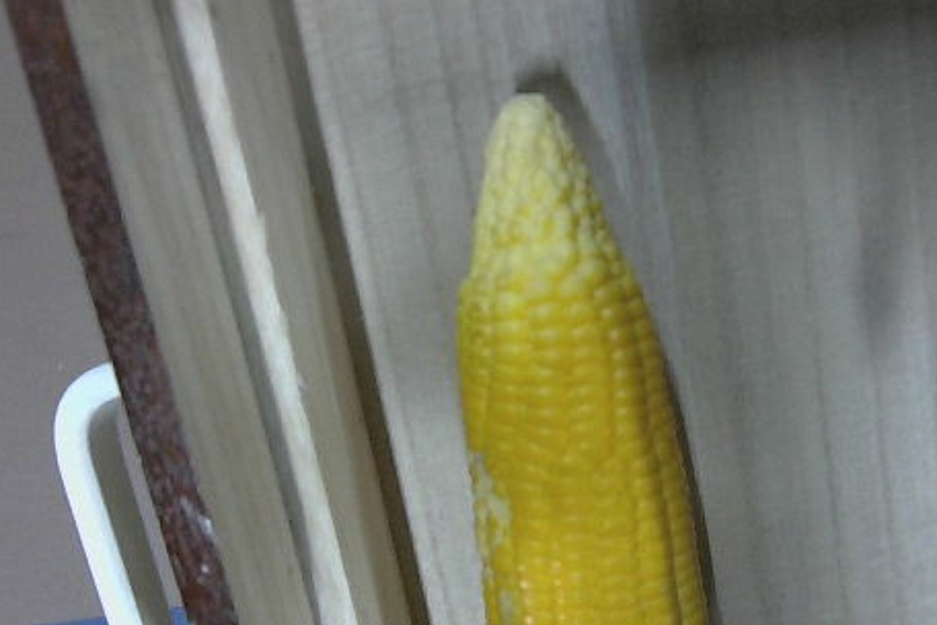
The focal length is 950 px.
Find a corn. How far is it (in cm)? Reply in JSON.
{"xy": [592, 543], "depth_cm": 18.5}
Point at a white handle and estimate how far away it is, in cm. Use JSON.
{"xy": [111, 564], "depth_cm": 19.8}
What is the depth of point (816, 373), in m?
0.224
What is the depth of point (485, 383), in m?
0.185
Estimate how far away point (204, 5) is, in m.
0.168
